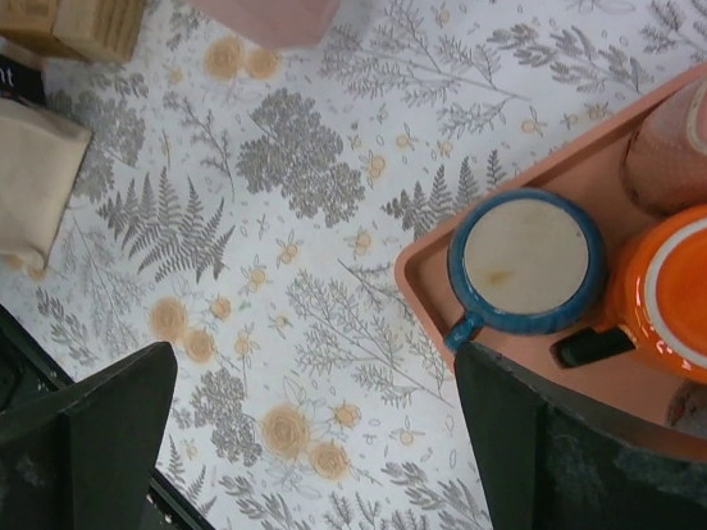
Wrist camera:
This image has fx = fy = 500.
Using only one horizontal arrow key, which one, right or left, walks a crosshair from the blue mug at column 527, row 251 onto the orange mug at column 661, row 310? right
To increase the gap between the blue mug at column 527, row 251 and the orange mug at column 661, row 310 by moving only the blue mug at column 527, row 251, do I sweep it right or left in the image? left
